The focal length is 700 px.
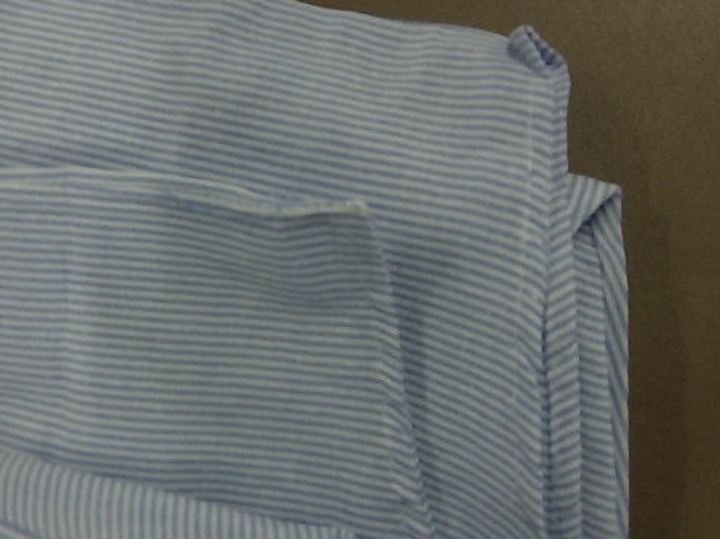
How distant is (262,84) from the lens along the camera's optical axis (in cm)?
17.7

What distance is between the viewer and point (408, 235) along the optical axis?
0.556 feet

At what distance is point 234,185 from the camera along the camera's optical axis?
0.170 meters

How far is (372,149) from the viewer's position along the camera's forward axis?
6.80 inches

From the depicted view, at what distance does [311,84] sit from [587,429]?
0.109 metres

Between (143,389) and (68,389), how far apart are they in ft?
0.065

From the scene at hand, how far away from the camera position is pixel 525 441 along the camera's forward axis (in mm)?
162

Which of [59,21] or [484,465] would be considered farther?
[59,21]

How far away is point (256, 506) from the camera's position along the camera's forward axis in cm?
17.4

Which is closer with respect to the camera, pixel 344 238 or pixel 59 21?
pixel 344 238

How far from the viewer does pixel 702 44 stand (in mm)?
174

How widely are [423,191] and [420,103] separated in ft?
0.073

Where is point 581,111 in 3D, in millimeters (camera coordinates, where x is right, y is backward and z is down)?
(56, -179, -40)

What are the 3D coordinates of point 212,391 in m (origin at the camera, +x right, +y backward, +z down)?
(-0.037, -0.175, 0.030)

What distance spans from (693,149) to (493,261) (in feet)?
0.192

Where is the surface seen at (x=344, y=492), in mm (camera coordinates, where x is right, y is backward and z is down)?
(-4, -171, 54)

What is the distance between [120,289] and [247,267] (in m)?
0.034

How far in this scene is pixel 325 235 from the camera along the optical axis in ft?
0.532

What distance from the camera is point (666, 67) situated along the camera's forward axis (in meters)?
0.176

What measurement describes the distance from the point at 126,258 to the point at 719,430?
0.152 metres
